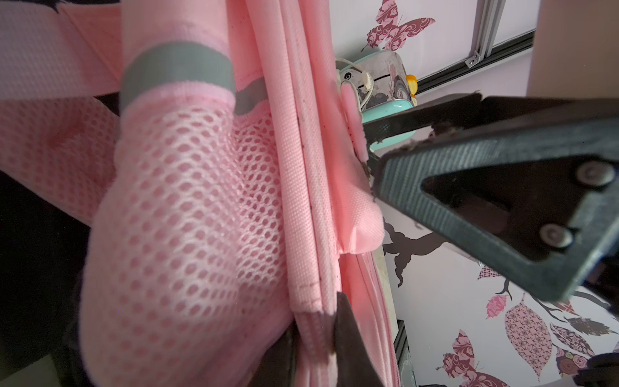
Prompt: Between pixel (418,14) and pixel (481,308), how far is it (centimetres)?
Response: 74.0 centimetres

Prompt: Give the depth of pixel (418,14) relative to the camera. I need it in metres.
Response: 0.519 metres

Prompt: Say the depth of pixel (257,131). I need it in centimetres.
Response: 7.6 centimetres

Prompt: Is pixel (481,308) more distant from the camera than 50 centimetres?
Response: yes

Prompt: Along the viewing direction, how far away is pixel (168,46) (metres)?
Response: 0.055 metres

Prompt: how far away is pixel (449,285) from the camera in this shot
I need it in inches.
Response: 25.1 inches

